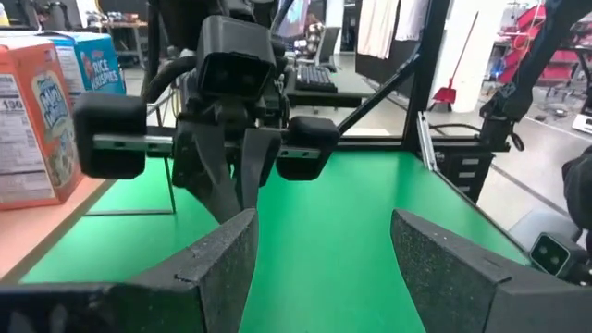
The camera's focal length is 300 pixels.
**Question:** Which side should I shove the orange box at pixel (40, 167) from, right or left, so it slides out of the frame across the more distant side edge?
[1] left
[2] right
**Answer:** [1]

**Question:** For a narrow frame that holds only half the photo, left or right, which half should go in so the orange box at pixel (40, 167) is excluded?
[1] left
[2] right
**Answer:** [2]

